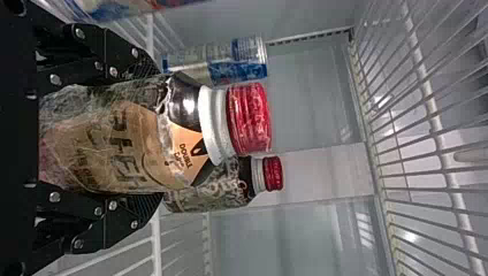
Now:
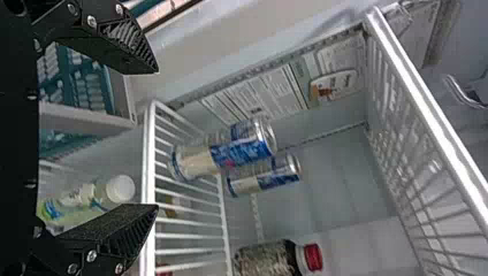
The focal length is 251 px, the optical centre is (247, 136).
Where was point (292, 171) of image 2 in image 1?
[260, 60]
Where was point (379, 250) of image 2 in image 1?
[337, 176]
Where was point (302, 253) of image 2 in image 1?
[259, 167]
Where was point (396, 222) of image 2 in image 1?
[361, 148]
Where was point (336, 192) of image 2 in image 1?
[299, 111]
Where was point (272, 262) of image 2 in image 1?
[217, 175]
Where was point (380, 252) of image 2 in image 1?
[338, 179]
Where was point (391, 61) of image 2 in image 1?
out of view
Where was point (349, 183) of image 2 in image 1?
[316, 102]
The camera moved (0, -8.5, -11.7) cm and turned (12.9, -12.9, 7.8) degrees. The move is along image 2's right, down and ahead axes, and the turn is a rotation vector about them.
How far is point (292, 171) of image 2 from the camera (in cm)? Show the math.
Match in image 1: (260, 60)
Lens distortion: small
Without the rotation = (260, 60) rotated by (-12.9, 12.9, -7.8) degrees = (310, 112)
Disparity in y = 112 − 171 = -59 px
Pixels from centre = 112 − 136 = -24 px
Depth = (focal length × move down − pixels from centre × move ahead) ÷ disparity = (251 × (-8.5) − (-24) × (-11.7)) ÷ (-59) = (-2133.5 − 280.8) ÷ (-59) = -2414.3 ÷ (-59) = 40.9 cm
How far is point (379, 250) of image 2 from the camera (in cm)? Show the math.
Match in image 1: (337, 176)
Lens distortion: small
Without the rotation = (337, 176) rotated by (-12.9, 12.9, -7.8) degrees = (426, 227)
Disparity in x = 426 − 379 = 47 px
Pixels from centre = 426 − 247 = 179 px
Depth = (focal length × move right − pixels from centre × move ahead) ÷ disparity = (251 × 0 − 179 × (-11.7)) ÷ 47 = (0 − (-2094.3)) ÷ 47 = 2094.3 ÷ 47 = 44.6 cm
